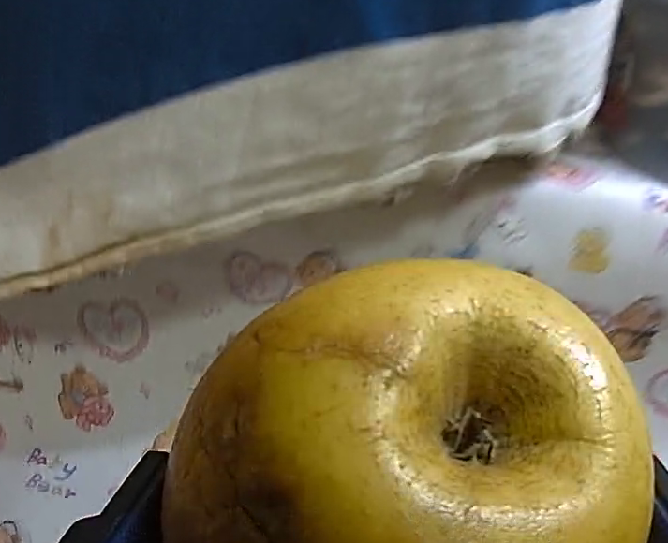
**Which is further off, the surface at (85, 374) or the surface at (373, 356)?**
surface at (85, 374)

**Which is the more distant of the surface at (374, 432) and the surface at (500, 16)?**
surface at (500, 16)

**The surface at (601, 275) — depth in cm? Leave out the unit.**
20.9

